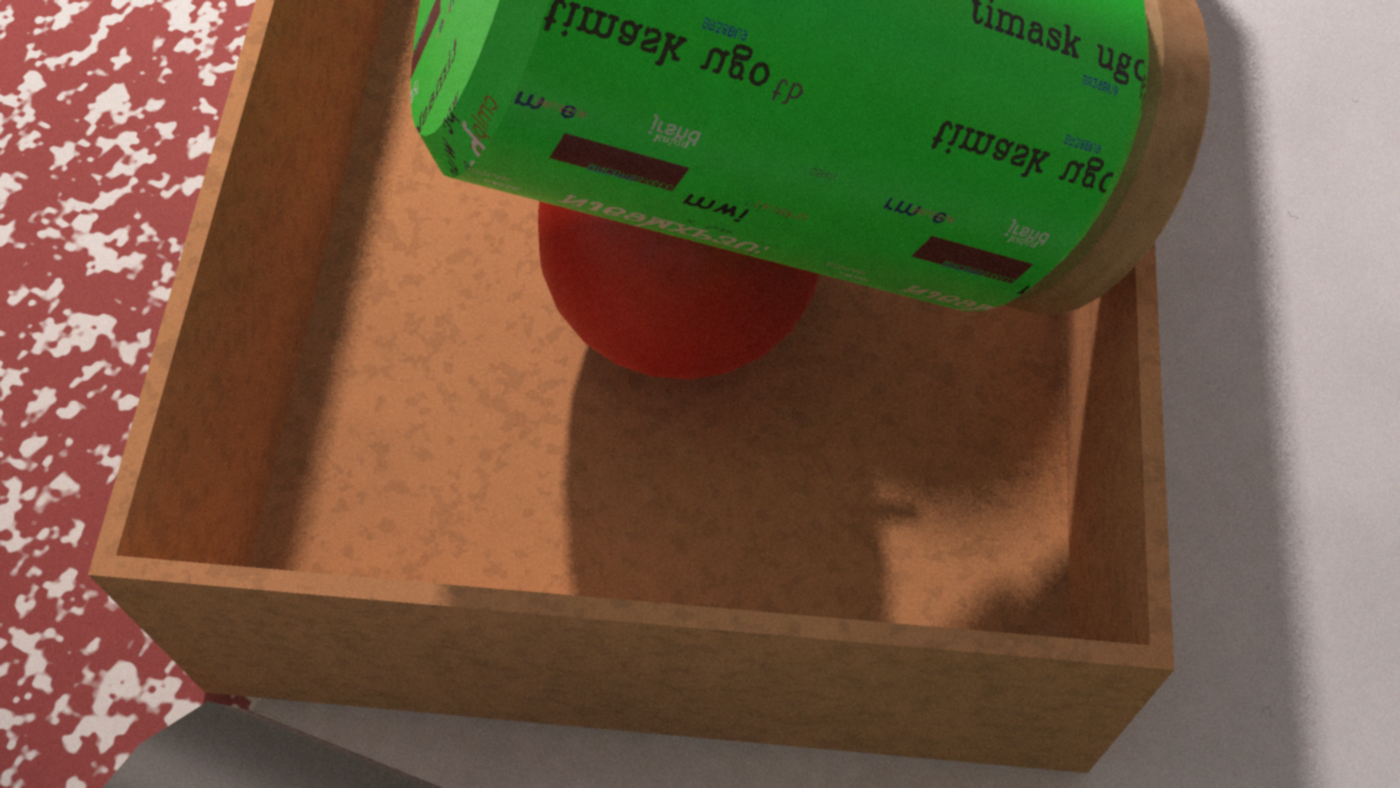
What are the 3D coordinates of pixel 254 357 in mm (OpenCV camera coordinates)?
(-103, -8, 362)

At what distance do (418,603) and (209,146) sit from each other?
0.195 m

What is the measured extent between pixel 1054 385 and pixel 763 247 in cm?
12.7

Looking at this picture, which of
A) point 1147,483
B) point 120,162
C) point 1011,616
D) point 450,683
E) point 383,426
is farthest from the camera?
point 120,162

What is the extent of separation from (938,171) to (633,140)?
5.5cm

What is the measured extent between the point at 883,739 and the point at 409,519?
12.3 cm

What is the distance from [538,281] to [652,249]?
77mm

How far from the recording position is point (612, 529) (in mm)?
373

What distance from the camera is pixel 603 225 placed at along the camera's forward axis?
33.8cm

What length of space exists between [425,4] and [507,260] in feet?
0.379

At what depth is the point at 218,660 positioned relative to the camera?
0.335 m

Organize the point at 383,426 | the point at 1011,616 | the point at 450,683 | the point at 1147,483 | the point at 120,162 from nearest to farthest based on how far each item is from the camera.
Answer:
the point at 1147,483 < the point at 450,683 < the point at 1011,616 < the point at 383,426 < the point at 120,162

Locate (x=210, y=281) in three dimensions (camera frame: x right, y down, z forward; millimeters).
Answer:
(-103, -24, 331)

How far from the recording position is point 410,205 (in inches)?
16.41

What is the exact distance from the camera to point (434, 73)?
280 mm

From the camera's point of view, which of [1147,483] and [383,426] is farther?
[383,426]

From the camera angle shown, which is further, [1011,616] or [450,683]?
[1011,616]

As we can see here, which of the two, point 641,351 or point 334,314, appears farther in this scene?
point 334,314

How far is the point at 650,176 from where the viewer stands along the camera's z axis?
0.268 meters

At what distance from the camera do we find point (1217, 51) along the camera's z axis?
17.41 inches

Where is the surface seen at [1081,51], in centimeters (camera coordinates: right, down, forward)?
(6.7, -6.0, 27.7)

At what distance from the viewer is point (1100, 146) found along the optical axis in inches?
11.08

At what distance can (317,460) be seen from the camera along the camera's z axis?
382mm
